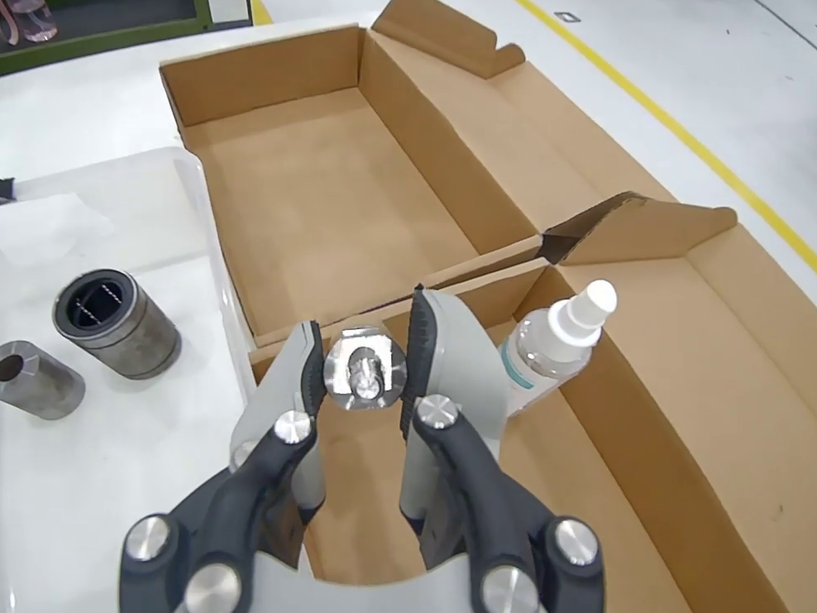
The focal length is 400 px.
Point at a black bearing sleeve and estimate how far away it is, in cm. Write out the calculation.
Pixel: (116, 322)
Endpoints: (96, 358), (142, 290)
Span in pixels = √((142 − 96)² + (358 − 290)²) = 82 px
Real span ≈ 5.2 cm
Distance from the camera = focal length × real span ÷ span in pixels = 400 × 5.2 ÷ 82 = 25.4 cm
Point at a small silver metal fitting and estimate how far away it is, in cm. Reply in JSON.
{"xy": [360, 382], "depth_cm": 11.1}
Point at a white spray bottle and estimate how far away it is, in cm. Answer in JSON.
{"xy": [551, 348], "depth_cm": 19.5}
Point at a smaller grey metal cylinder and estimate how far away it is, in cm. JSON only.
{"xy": [32, 379], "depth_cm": 23.4}
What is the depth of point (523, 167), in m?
0.348
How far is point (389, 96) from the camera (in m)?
0.406
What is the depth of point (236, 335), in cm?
20.3
